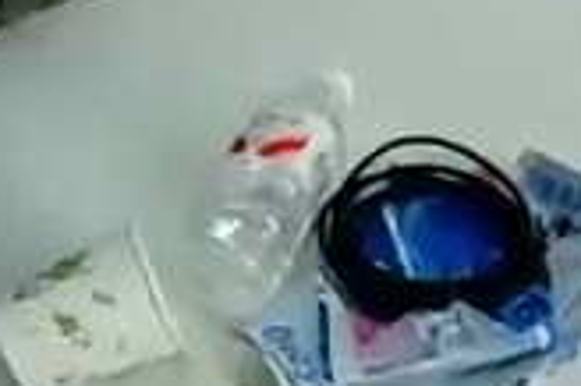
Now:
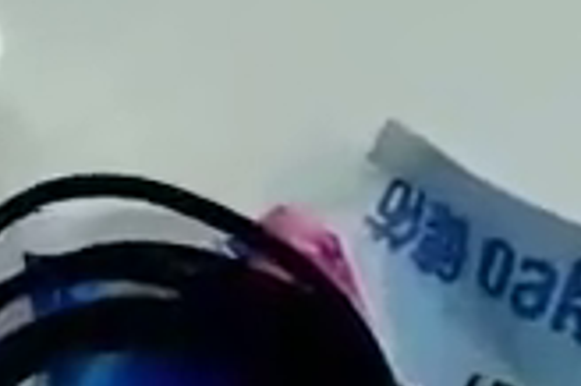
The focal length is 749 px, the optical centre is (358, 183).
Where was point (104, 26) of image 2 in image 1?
[388, 101]
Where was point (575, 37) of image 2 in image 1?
out of view
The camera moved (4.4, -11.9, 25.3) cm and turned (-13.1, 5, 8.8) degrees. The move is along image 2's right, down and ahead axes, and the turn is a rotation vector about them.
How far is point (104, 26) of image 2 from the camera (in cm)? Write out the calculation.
Same point in image 1: (388, 101)
Lens distortion: too large to triangulate
Estimated depth: about 23.7 cm
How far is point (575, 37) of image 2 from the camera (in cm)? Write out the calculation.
Same point in image 1: out of view, so can't triangulate
Estimated depth: about 21.0 cm
